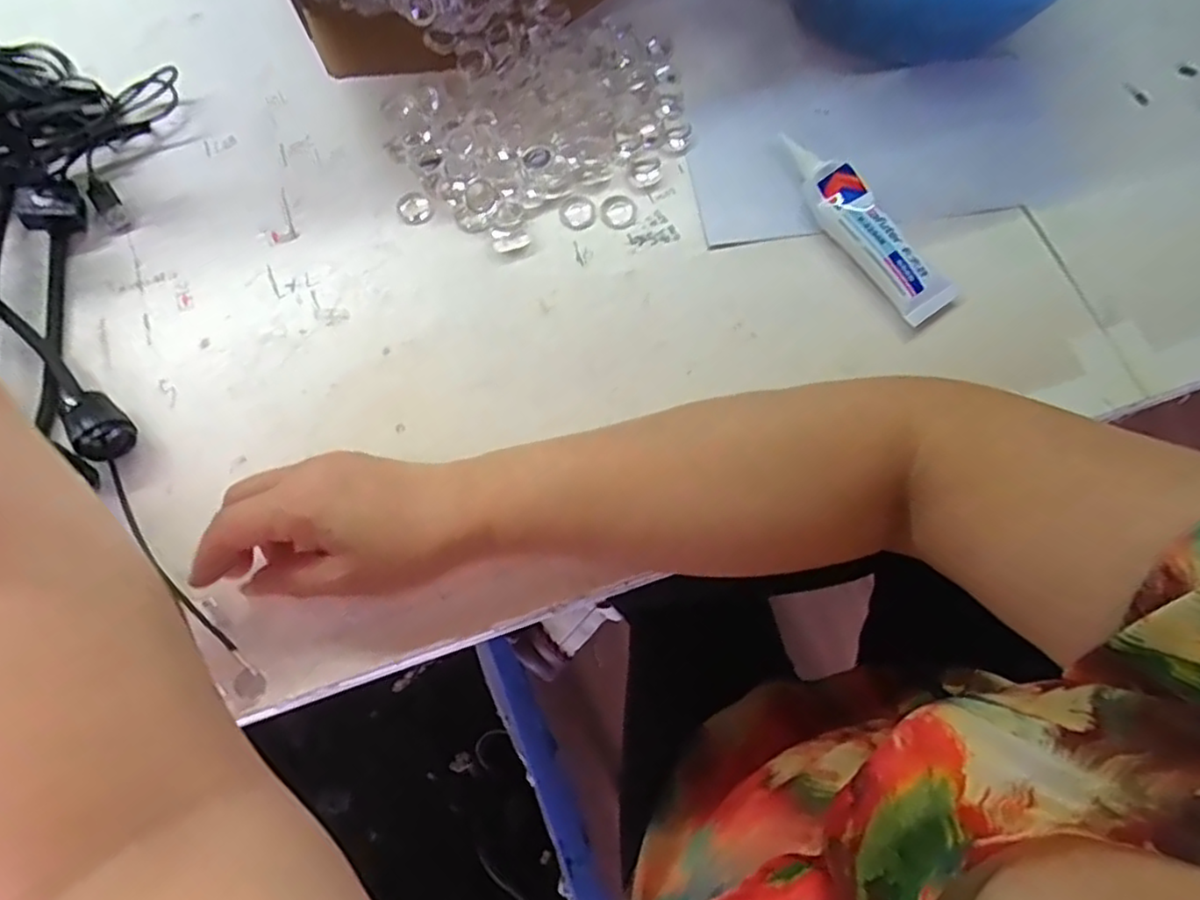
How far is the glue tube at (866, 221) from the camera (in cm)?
39.6
